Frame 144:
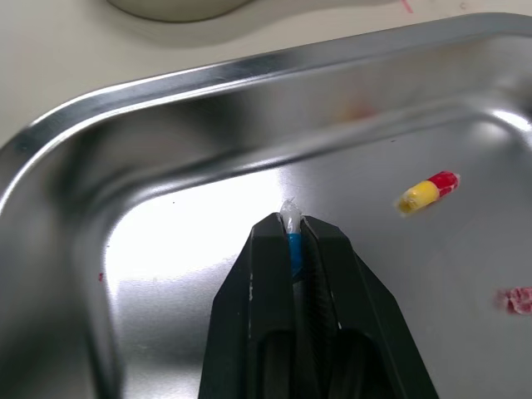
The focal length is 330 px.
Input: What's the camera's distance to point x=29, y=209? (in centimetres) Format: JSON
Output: {"answer_cm": 8.1}
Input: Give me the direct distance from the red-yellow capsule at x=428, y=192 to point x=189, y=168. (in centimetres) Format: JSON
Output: {"answer_cm": 7.8}
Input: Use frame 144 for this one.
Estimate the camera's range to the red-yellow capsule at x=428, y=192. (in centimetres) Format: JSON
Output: {"answer_cm": 10.4}
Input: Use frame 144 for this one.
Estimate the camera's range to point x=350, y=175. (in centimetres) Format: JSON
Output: {"answer_cm": 11.2}
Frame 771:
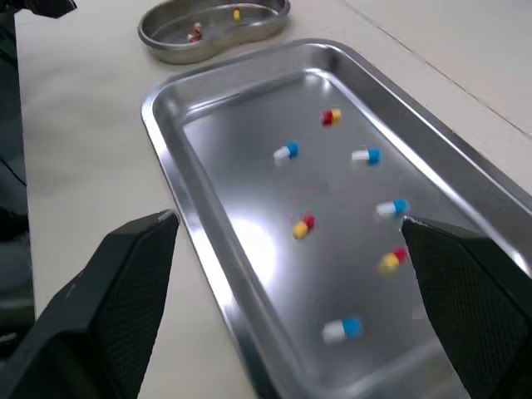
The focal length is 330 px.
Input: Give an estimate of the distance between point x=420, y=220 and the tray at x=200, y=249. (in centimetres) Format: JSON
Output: {"answer_cm": 13.7}
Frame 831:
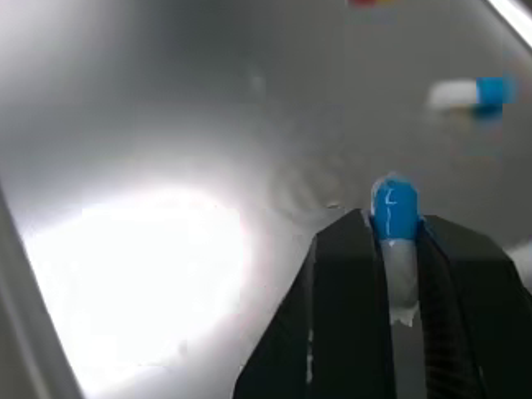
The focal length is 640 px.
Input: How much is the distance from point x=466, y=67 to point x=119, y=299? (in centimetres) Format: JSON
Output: {"answer_cm": 12.3}
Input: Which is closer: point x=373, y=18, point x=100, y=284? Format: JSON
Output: {"answer": "point x=100, y=284"}
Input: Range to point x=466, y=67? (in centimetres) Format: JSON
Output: {"answer_cm": 19.5}
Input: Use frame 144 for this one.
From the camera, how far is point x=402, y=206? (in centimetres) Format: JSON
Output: {"answer_cm": 10.9}
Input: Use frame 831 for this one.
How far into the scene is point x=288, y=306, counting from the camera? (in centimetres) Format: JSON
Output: {"answer_cm": 7.5}
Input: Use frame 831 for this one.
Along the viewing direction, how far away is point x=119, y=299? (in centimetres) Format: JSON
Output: {"answer_cm": 16.0}
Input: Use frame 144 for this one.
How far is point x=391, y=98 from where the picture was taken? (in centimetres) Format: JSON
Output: {"answer_cm": 11.2}
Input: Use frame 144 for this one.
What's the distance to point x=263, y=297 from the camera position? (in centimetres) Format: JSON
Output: {"answer_cm": 6.2}
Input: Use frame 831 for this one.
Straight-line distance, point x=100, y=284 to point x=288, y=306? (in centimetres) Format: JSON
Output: {"answer_cm": 9.7}
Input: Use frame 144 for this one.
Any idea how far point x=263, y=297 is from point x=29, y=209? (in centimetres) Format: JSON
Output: {"answer_cm": 6.4}
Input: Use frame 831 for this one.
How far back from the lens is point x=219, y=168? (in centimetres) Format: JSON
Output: {"answer_cm": 17.8}
